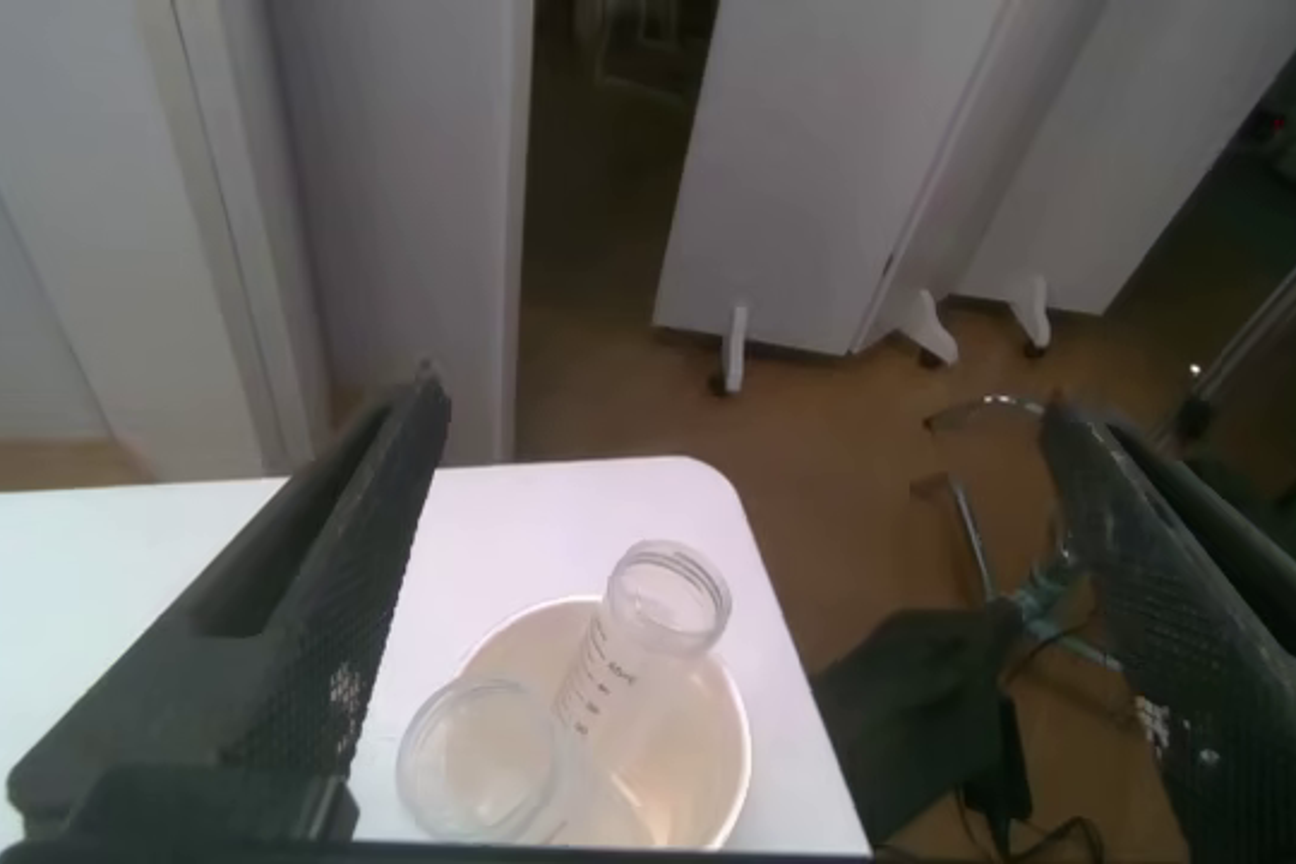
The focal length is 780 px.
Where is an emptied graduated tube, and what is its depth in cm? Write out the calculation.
Position in the image: (666, 608)
Edges: (598, 611), (680, 682)
Span in pixels = √((680 − 598)² + (682 − 611)²) = 108 px
Real span ≈ 2.8 cm
Distance = focal length × real span / span in pixels = 780 × 2.8 / 108 = 20.2 cm
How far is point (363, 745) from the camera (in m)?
0.26
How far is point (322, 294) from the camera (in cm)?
101.5
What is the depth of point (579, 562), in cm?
32.3
